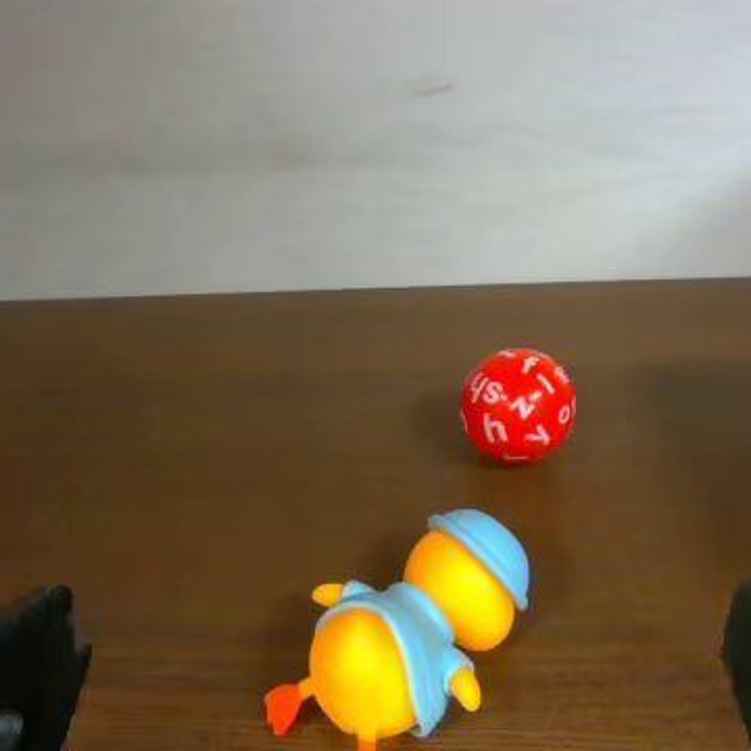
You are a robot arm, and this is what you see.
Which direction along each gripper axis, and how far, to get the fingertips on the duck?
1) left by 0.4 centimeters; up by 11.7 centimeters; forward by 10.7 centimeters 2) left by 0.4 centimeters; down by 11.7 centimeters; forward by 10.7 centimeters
2)
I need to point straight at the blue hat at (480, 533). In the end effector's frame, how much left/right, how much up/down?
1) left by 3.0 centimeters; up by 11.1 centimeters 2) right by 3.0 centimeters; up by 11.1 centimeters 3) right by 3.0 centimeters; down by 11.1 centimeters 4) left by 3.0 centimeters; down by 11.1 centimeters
3)
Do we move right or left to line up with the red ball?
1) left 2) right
2)
